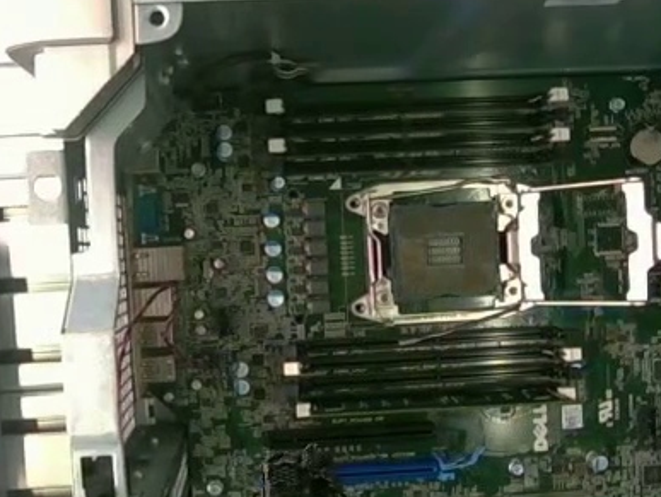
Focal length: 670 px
[INFO] the spot at pixel x=629, y=16 or the green motherboard near x=221, y=308 nearer camera: The spot at pixel x=629, y=16
[INFO] range to the spot at pixel x=463, y=98: 0.368 m
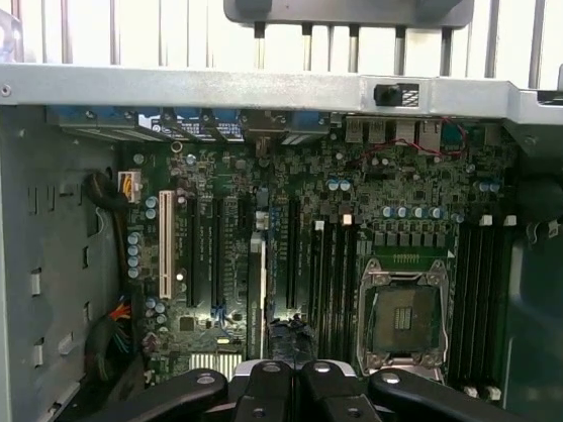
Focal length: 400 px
[INFO] the spot at pixel x=130, y=416 or the spot at pixel x=499, y=325 nearer camera: The spot at pixel x=130, y=416
[INFO] range to the spot at pixel x=556, y=258: 0.296 m
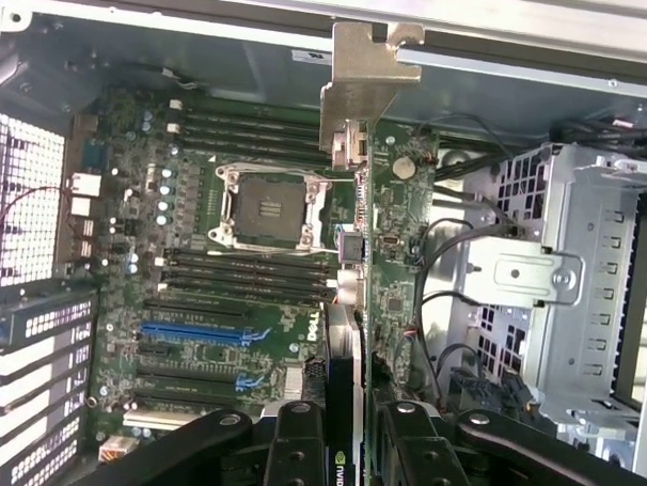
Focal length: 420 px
[INFO] the spot at pixel x=9, y=319 or the spot at pixel x=511, y=475 nearer camera: The spot at pixel x=511, y=475
[INFO] range to the green motherboard near x=201, y=308: 0.371 m
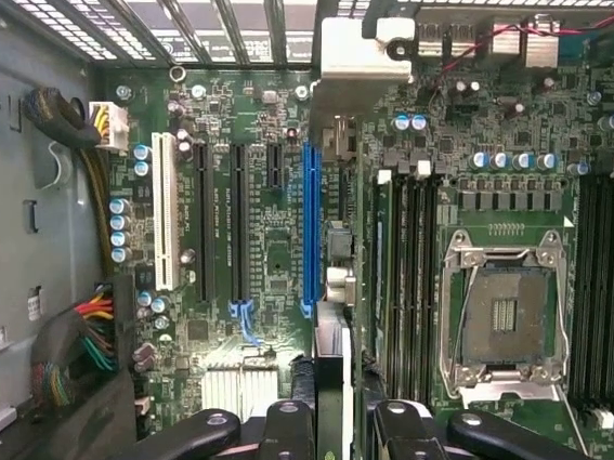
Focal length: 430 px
[INFO] the spot at pixel x=203, y=251 or the gpu near x=335, y=366 nearer camera: The gpu near x=335, y=366
[INFO] range to the spot at pixel x=609, y=274: 0.252 m
